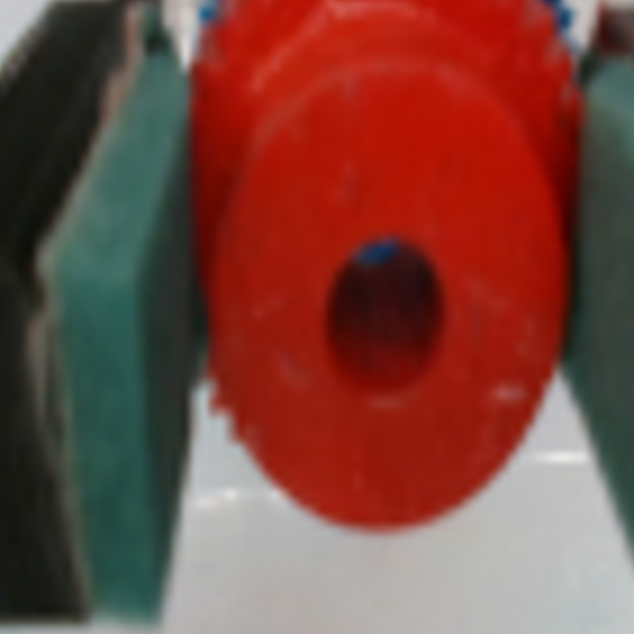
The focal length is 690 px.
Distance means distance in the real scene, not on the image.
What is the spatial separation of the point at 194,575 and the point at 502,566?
0.171 m

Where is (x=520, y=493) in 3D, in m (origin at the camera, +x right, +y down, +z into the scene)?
(0.107, 0.093, 0.346)

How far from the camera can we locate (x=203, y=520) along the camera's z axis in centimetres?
35.4

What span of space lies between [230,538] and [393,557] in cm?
8.8

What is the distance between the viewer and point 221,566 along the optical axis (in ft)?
1.193

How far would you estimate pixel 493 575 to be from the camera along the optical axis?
0.364 meters

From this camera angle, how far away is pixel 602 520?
1.171 ft

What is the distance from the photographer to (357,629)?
377 millimetres

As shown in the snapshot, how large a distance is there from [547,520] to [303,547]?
133 millimetres

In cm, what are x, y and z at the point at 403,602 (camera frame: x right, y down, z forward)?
(4.9, 16.1, 37.0)

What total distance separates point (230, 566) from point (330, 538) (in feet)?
0.192

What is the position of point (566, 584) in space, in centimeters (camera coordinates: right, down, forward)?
(14.3, 15.4, 36.7)

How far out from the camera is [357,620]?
1.230 ft

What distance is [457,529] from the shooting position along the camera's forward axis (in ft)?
1.154

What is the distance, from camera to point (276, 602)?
37.2 cm

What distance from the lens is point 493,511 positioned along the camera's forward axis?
1.143 feet

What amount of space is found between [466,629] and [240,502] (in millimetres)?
157
